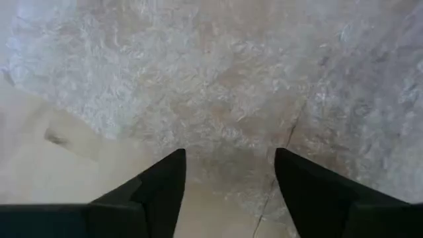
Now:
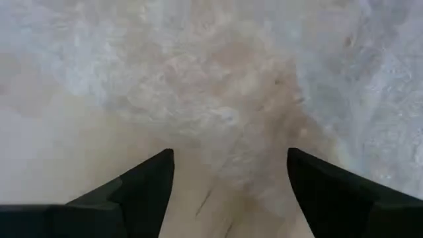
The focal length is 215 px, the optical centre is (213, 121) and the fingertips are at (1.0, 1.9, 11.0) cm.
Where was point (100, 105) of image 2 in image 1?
[138, 146]
